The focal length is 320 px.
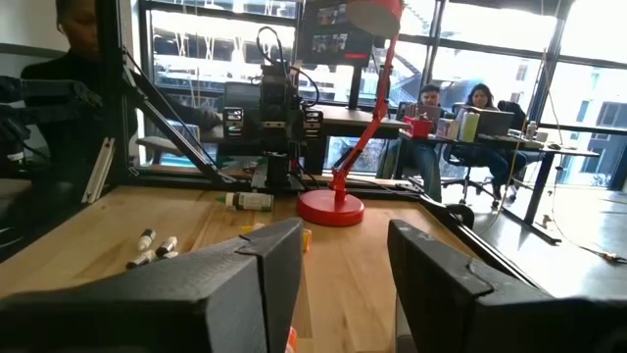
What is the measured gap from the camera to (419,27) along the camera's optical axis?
327.1 centimetres

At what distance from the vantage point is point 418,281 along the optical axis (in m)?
0.08

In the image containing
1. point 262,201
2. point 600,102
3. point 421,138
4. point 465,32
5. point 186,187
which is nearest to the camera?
point 262,201

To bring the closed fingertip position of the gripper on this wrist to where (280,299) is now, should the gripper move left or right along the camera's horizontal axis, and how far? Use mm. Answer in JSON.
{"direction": "left", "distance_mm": 20}

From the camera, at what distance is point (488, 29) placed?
3.35m

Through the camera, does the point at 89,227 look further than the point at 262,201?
No

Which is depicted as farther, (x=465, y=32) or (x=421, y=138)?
(x=465, y=32)

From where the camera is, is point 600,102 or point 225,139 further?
point 600,102

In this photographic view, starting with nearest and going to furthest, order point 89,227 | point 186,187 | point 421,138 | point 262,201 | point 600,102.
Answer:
point 89,227, point 262,201, point 186,187, point 421,138, point 600,102

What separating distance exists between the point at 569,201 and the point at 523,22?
211.3 cm

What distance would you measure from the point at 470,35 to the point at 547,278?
2500 mm

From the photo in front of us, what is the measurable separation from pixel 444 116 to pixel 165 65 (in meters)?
2.77

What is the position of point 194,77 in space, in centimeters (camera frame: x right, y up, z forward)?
(-131.4, 103.8, 333.2)

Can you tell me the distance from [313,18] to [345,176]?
95.6 centimetres

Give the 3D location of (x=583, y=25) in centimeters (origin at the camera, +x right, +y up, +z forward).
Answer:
(287.3, 164.1, 343.6)

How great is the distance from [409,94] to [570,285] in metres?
2.23

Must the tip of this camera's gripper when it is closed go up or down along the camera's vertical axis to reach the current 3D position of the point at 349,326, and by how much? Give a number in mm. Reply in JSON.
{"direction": "down", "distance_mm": 158}

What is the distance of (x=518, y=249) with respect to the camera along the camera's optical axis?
2506 mm

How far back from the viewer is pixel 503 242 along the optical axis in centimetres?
259.9

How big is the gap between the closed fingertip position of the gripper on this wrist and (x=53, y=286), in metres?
0.44

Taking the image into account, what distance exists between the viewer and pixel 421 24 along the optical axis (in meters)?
3.26

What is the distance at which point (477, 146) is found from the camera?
2.70m

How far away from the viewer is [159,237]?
515mm

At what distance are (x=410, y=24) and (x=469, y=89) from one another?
97.6 cm

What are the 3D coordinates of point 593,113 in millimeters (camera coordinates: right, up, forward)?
(3263, 757, 3759)

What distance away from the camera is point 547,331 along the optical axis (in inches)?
1.66

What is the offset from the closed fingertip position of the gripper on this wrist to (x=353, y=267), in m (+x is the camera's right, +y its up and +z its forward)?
(0.042, -0.123, 0.390)
